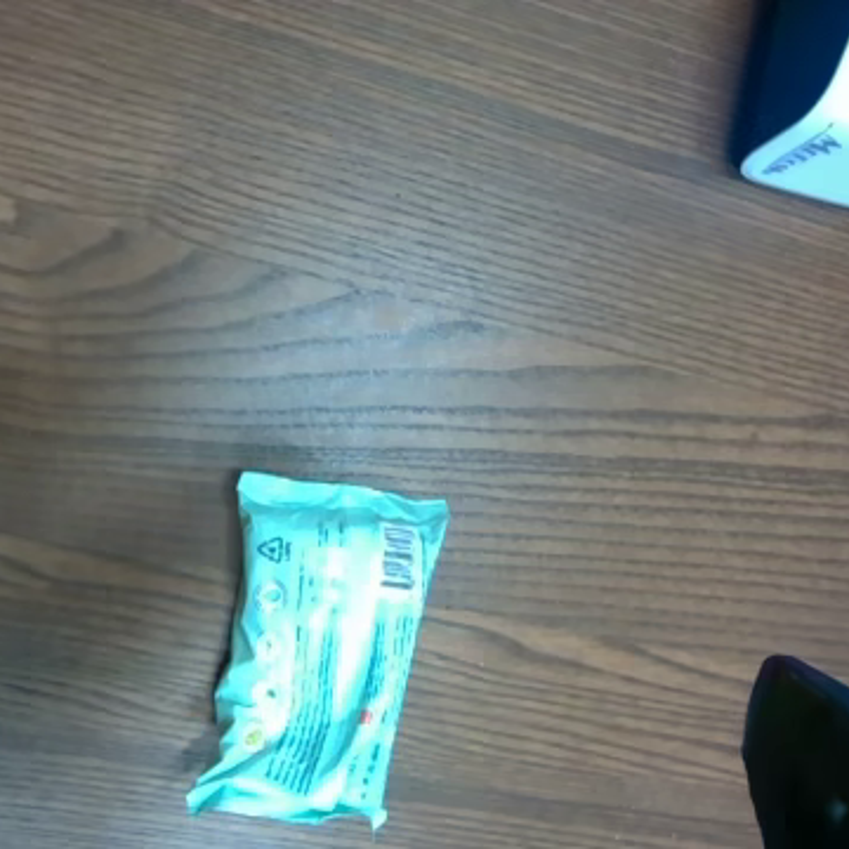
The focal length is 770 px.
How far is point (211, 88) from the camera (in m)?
0.294
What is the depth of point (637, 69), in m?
0.327
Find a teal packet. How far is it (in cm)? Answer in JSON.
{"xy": [340, 541], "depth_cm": 28.7}
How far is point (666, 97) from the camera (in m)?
0.330
